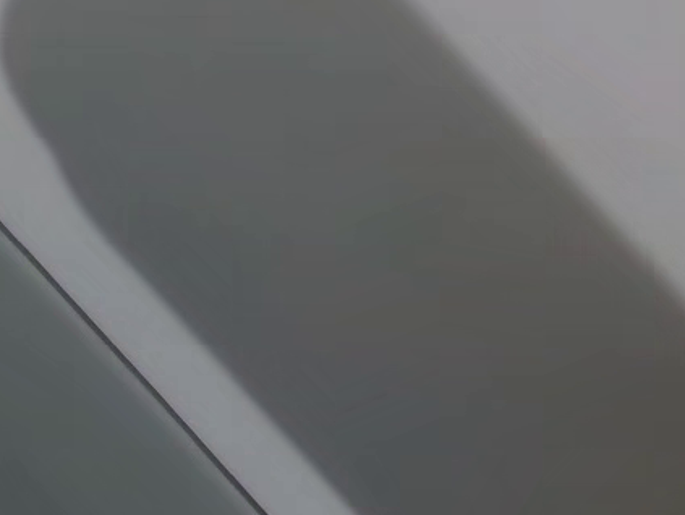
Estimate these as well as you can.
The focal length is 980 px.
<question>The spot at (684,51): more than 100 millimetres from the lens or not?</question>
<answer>yes</answer>
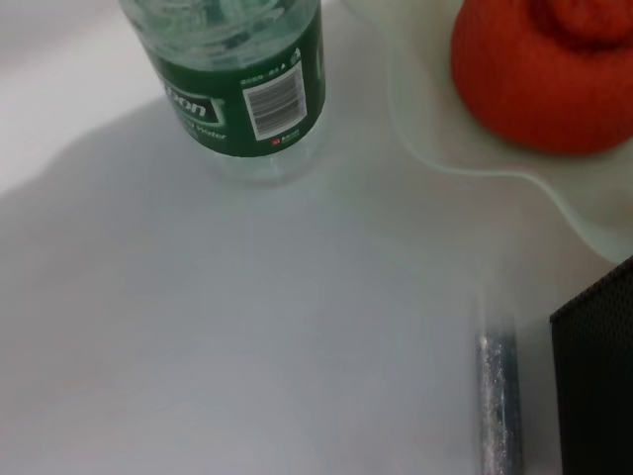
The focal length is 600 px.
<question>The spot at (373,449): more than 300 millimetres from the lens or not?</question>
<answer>no</answer>
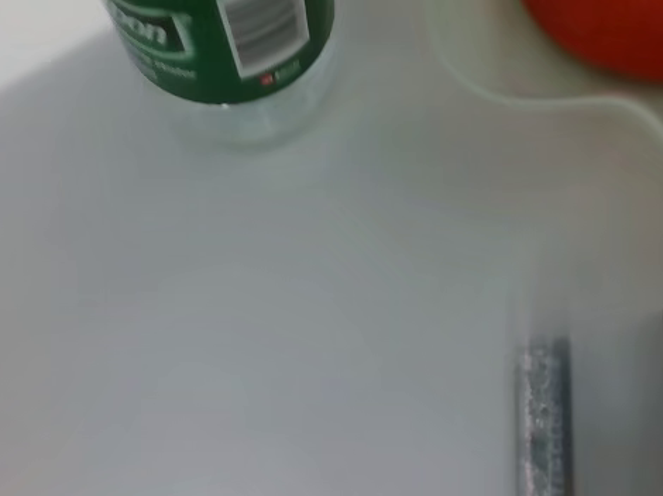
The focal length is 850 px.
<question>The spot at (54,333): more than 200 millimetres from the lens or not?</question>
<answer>yes</answer>
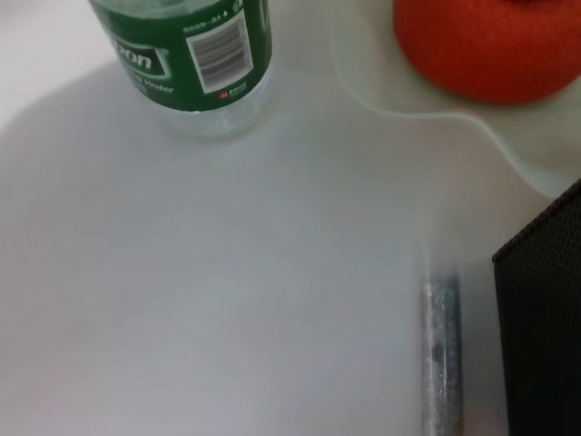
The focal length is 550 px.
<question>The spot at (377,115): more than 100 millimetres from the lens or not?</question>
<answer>yes</answer>
